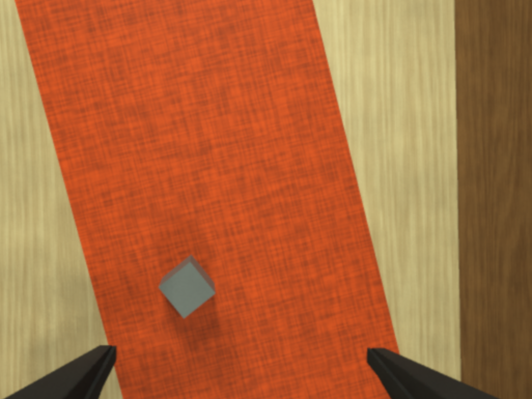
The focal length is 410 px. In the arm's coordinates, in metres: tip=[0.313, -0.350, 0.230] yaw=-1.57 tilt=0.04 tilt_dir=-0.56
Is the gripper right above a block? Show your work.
Block: pixel (187, 286)
Spot straight below the gripper: (218, 251)
Error right in the image ≈ -0.024 m
Error up in the image ≈ -0.020 m
Image right, in the arm's axes = (cos(yaw), sin(yaw)) = (cos(-1.57), sin(-1.57)) = (0.001, -1.000)
Image up, in the arm's axes = (-sin(yaw), cos(yaw)) = (1.000, 0.001)
Move = error right × image right + error up × image up = -0.024 × (0.001, -1.000) + (-0.020) × (1.000, 0.001) = (-0.020, 0.024) m
Target = tip + move = (0.313, -0.350) + (-0.020, 0.024) = (0.293, -0.326) m
Length of the move = √((-0.020)² + 0.024²) = 0.031 m
Lined up (within 0.02 m)? 0.031 ≥ 0.02, so no
